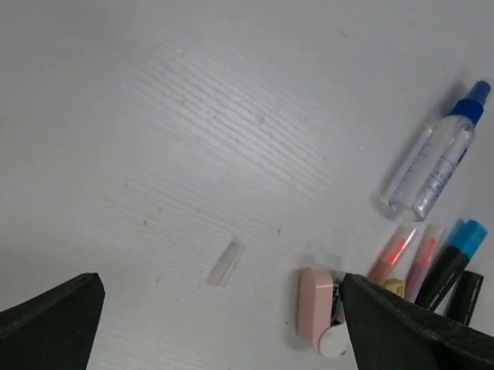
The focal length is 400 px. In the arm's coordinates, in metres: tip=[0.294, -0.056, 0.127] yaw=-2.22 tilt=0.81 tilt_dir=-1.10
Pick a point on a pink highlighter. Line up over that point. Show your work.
Pink highlighter: pixel (433, 232)
Going straight down, the gripper lands at: (151, 235)
Gap right in the picture ≈ 0.252 m
Gap up in the picture ≈ -0.018 m
Picture right, in the arm's axes = (cos(yaw), sin(yaw)) = (cos(-2.22), sin(-2.22)) = (-0.605, -0.797)
Picture up, in the arm's axes = (-sin(yaw), cos(yaw)) = (0.797, -0.605)
Move = gap right × picture right + gap up × picture up = 0.252 × (-0.605, -0.797) + (-0.018) × (0.797, -0.605) = (-0.167, -0.190) m
Target = tip + move = (0.294, -0.056) + (-0.167, -0.190) = (0.127, -0.246) m
Distance to move = √((-0.167)² + (-0.190)²) = 0.253 m
Lined up already (within 0.02 m)? 0.253 ≥ 0.02, so no
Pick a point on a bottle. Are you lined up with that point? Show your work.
Bottle: pixel (433, 164)
Going straight down, the gripper lands at: (151, 235)
Gap right in the picture ≈ 0.216 m
Gap up in the picture ≈ 0.041 m
Picture right, in the arm's axes = (cos(yaw), sin(yaw)) = (cos(-2.22), sin(-2.22)) = (-0.605, -0.797)
Picture up, in the arm's axes = (-sin(yaw), cos(yaw)) = (0.797, -0.605)
Move = gap right × picture right + gap up × picture up = 0.216 × (-0.605, -0.797) + 0.041 × (0.797, -0.605) = (-0.098, -0.197) m
Target = tip + move = (0.294, -0.056) + (-0.098, -0.197) = (0.196, -0.253) m
Distance to move = √((-0.098)² + (-0.197)²) = 0.220 m
Lined up (within 0.02 m)? 0.220 ≥ 0.02, so no
